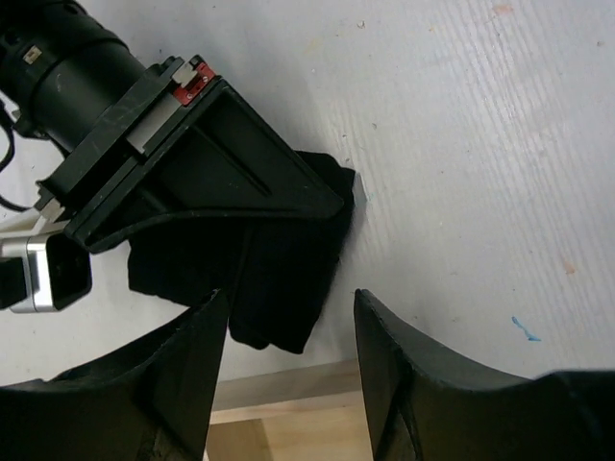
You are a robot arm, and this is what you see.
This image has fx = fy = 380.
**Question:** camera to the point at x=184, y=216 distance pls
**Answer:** From the viewpoint of this photo, the point at x=184, y=216 is 17.3cm away.

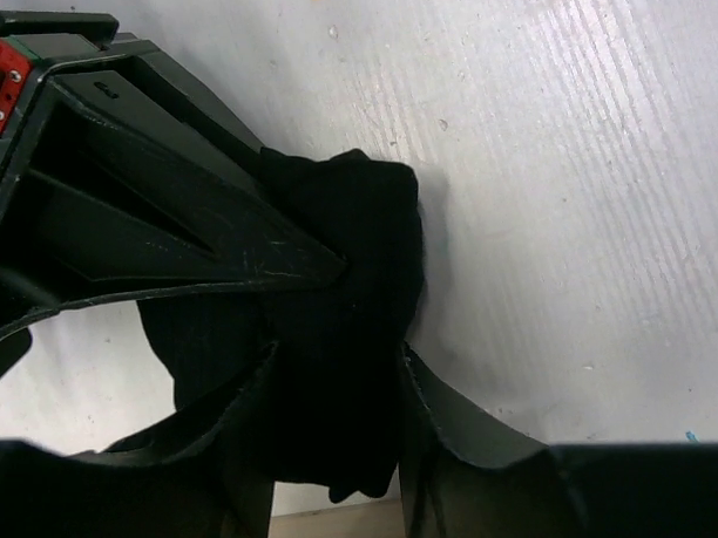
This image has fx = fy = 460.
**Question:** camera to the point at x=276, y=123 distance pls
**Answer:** From the viewpoint of this photo, the point at x=276, y=123 is 16.4cm away.

